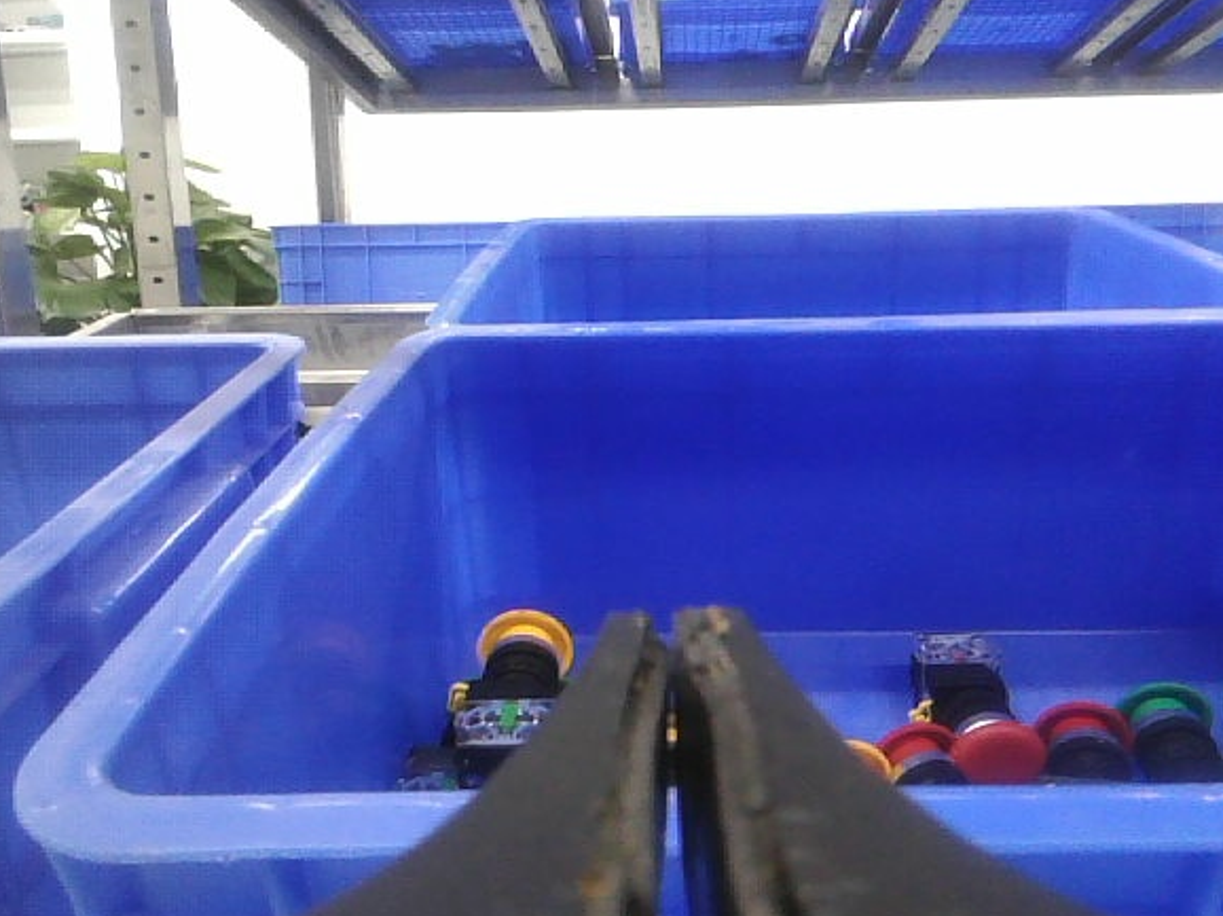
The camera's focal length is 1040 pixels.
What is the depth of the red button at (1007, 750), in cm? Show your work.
True span ≈ 3.6 cm
Edges: (951, 750), (1046, 750)
Span in pixels = 1046 − 951 = 95 px
Depth = focal length × true span / span in pixels = 1040 × 3.6 / 95 = 39.4 cm
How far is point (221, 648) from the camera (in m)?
0.252
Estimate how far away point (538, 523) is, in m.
0.498
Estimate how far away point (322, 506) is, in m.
0.325
